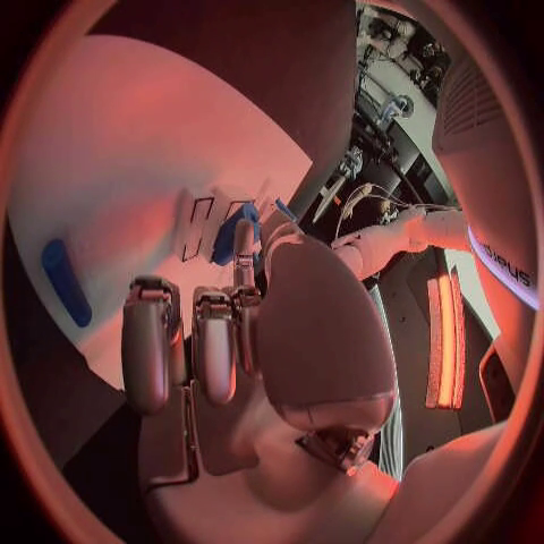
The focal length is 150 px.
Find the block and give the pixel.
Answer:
(66,282)

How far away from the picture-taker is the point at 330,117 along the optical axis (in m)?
0.20

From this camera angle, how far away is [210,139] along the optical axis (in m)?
0.08

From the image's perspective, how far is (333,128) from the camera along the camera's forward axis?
0.808 ft

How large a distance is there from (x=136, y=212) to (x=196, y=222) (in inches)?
1.82

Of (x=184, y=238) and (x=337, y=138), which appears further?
(x=337, y=138)

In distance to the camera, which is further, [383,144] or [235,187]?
[383,144]

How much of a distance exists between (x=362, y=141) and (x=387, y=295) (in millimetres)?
2827

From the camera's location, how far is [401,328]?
1.77 metres

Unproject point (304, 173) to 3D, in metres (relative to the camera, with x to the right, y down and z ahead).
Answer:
(0.077, -0.166, 0.292)

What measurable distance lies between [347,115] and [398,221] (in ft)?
1.12

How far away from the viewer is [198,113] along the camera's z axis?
0.06 m

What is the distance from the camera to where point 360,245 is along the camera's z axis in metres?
0.38

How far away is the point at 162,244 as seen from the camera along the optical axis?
0.351 ft

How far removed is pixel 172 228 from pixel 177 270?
5.1cm

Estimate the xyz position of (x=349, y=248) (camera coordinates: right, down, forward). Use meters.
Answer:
(0.222, -0.052, 0.378)

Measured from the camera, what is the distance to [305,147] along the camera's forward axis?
0.684 ft
